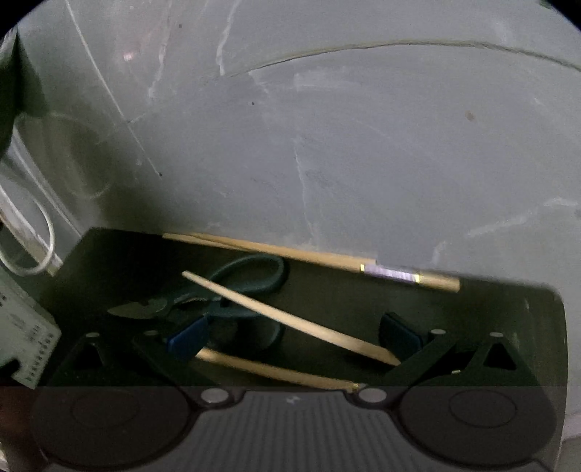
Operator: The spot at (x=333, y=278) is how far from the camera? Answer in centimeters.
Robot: 18.1
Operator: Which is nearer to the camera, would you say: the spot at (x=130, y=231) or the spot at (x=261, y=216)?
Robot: spot at (x=261, y=216)
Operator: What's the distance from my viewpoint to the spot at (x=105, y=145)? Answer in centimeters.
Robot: 20.9
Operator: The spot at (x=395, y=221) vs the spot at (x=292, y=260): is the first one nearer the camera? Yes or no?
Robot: yes
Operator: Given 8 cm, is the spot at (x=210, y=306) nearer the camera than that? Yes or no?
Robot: no
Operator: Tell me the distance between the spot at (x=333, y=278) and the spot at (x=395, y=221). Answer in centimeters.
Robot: 5.9
